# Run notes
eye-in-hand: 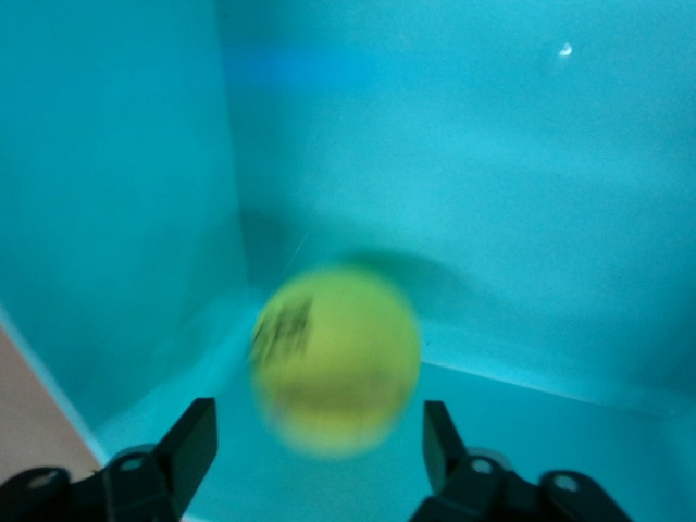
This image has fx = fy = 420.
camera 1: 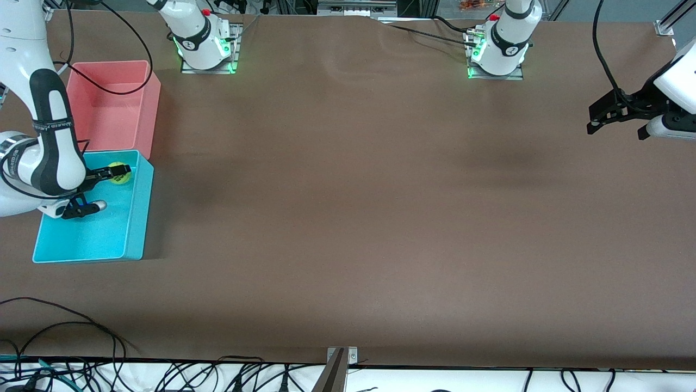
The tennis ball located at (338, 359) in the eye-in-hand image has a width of 3.0 in.
